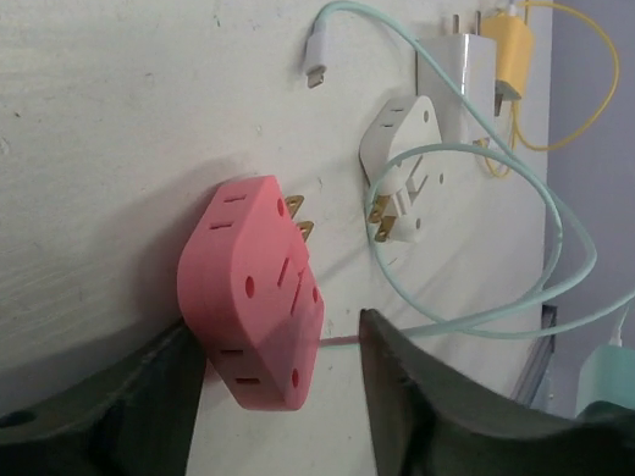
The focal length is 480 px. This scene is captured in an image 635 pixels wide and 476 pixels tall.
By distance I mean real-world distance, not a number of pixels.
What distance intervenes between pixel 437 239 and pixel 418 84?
10.1 centimetres

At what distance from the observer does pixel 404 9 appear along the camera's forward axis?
240mm

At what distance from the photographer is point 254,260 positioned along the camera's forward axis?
0.131 m

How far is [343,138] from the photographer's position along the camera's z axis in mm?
207

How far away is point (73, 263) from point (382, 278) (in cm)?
16.6

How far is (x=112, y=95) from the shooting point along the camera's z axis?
0.120 meters

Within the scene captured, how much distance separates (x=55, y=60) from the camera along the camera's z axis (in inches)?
4.23

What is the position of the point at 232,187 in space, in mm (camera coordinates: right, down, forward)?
(-26, -15, 145)

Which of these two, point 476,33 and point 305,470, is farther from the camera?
point 476,33

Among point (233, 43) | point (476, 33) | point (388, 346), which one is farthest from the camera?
point (476, 33)

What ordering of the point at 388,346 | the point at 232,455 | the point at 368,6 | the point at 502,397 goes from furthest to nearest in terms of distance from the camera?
the point at 368,6 → the point at 232,455 → the point at 388,346 → the point at 502,397

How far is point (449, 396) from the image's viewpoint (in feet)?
0.267

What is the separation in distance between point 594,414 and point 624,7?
48.6cm

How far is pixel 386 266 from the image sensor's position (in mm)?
249

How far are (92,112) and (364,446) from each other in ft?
0.705

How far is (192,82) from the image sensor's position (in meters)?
0.139

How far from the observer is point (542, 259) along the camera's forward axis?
0.595 meters

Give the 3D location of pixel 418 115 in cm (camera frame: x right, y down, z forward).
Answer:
(4.8, -5.9, 23.0)

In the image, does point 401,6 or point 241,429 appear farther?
point 401,6

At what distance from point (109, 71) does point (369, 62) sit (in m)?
0.131

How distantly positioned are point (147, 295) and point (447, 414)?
0.094 meters

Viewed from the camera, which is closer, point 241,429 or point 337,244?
point 241,429

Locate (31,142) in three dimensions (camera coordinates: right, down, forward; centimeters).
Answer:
(-6.5, -2.2, 10.5)
